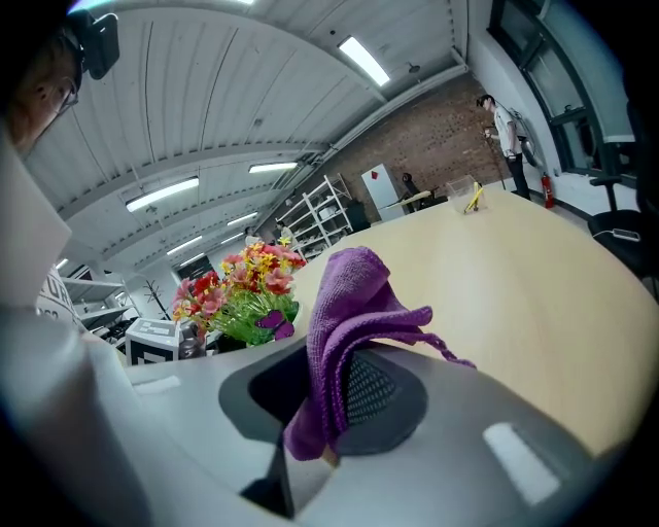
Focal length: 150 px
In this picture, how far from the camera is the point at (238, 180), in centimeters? 345.8 centimeters
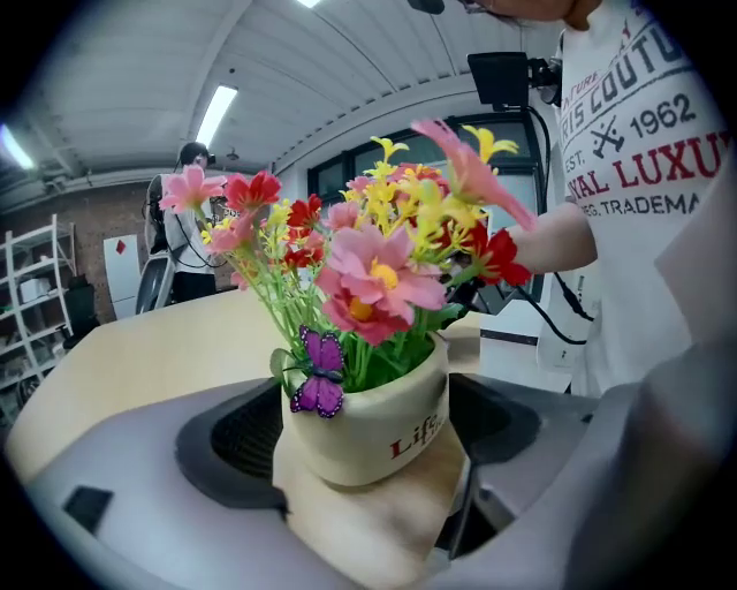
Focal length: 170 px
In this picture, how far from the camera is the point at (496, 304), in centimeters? 20.2 centimeters
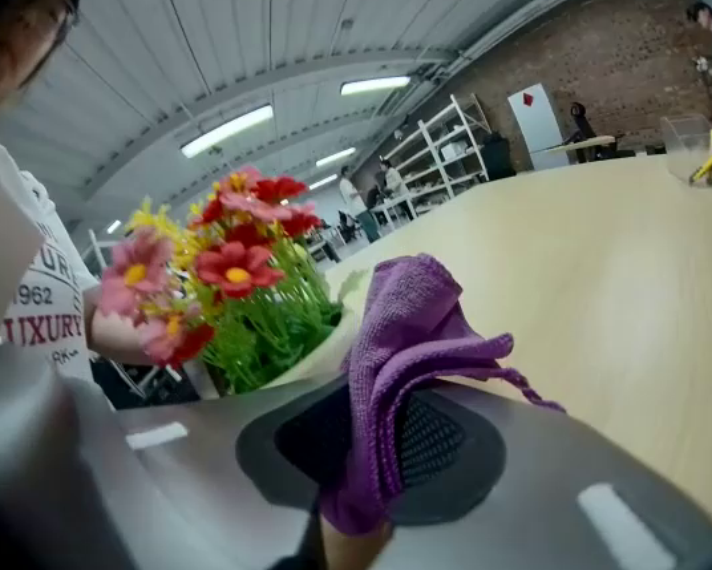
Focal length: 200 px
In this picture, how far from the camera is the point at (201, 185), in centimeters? 329.8 centimeters
